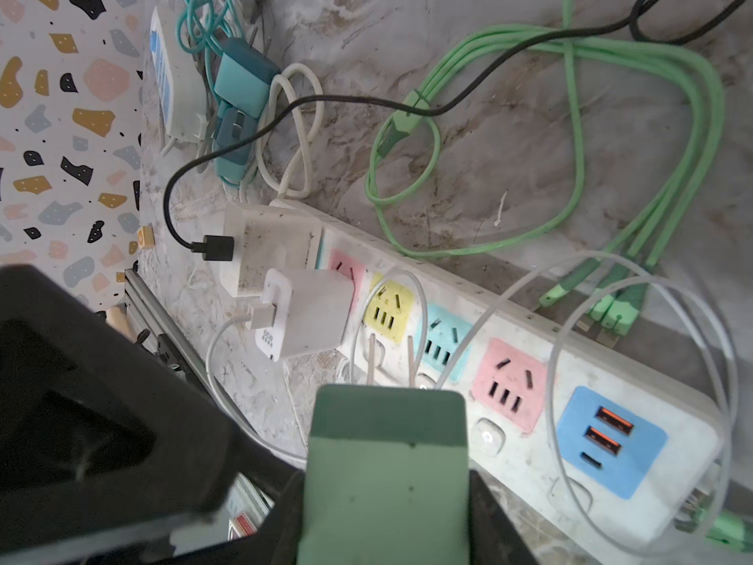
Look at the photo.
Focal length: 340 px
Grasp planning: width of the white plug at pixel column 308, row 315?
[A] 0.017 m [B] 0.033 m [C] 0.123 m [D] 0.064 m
[D]
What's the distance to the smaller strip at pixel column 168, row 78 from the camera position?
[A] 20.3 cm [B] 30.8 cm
[B]
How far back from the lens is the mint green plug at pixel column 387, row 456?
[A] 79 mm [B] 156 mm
[A]
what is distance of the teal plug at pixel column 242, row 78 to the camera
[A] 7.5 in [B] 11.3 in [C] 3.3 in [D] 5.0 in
[B]
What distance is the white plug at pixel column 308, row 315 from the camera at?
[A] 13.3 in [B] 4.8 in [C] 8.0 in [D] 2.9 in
[C]
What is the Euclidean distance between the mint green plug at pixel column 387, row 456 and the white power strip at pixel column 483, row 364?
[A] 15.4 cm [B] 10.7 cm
[B]
